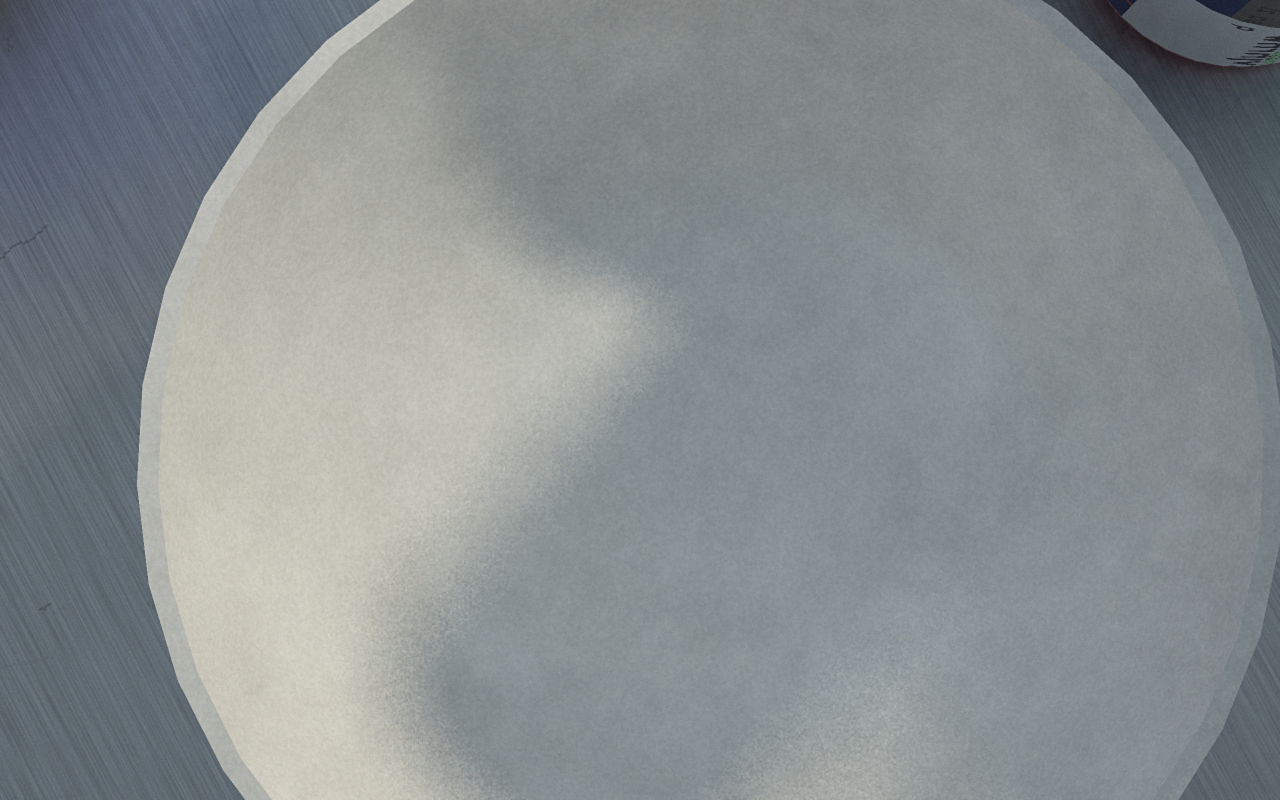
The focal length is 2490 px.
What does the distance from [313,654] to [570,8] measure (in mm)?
105

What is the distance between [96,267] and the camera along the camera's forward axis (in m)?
0.407

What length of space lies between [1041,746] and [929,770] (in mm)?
19

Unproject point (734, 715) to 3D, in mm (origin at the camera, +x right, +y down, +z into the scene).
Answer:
(15, 50, 398)

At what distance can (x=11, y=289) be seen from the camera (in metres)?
0.406

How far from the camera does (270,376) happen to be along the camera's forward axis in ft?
1.239

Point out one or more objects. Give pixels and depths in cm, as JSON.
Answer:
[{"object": "bowl", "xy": [710, 414], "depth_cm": 40.1}]

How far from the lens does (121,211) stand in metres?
0.407

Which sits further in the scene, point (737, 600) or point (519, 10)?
point (737, 600)

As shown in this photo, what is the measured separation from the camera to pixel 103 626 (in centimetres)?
40.4

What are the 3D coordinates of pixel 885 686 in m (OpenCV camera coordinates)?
(0.039, 0.046, 0.397)

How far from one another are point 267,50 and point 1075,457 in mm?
146

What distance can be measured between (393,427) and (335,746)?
5.4 cm

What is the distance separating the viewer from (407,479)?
0.397 m

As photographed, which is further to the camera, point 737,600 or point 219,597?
point 737,600

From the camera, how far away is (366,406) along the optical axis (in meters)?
0.392

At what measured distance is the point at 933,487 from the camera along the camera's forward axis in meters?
0.400
